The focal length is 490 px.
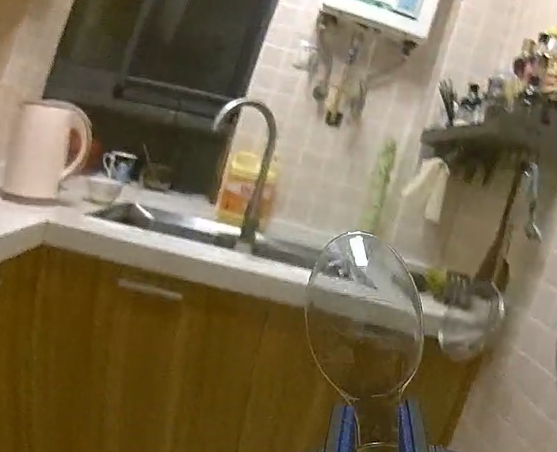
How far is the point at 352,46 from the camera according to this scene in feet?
4.778

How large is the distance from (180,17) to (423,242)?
1.109 metres

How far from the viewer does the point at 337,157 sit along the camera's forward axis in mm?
1554

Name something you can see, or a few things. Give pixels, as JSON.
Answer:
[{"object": "spoon", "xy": [365, 320]}]

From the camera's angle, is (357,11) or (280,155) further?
(280,155)

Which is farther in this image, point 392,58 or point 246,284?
point 392,58

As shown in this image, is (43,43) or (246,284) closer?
(246,284)

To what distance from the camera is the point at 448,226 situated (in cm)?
139.2

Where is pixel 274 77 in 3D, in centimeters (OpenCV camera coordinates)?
(-2.6, -47.6, 152.0)

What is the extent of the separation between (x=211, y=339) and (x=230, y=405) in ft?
0.539

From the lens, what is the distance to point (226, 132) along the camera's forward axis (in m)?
1.560

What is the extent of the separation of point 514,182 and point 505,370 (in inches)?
16.07

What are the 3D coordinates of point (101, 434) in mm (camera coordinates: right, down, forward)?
(-444, 472, 1035)

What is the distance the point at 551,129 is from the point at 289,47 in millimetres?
899

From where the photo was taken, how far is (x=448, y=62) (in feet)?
4.481

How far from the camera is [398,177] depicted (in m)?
1.525

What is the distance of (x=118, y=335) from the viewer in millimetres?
1001

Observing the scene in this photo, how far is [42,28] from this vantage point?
133.8cm
